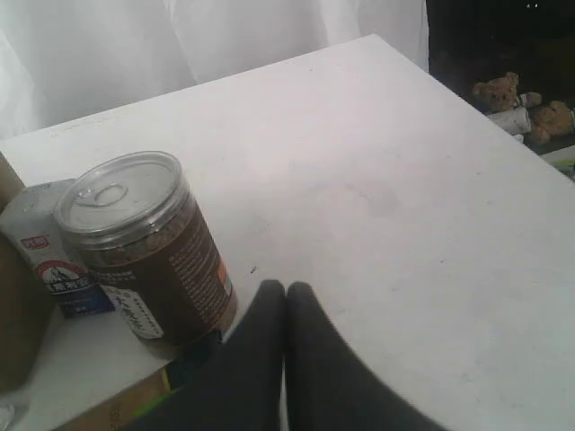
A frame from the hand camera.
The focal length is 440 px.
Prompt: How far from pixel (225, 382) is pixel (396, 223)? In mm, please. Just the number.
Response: 300

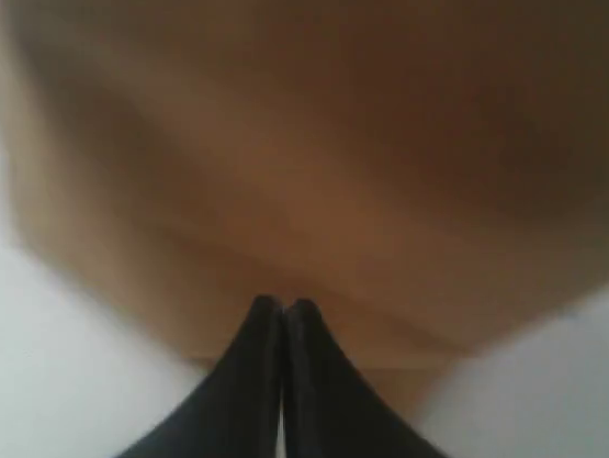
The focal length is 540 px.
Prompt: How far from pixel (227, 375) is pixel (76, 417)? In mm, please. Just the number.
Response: 216

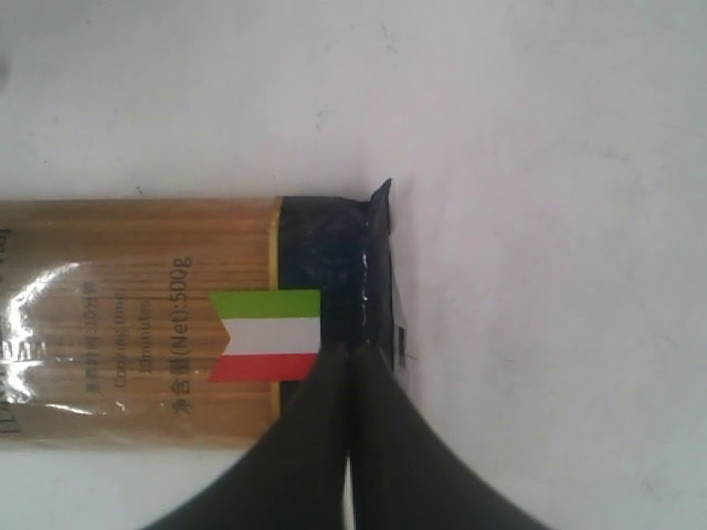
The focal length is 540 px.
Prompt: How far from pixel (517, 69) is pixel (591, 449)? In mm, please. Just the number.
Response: 136

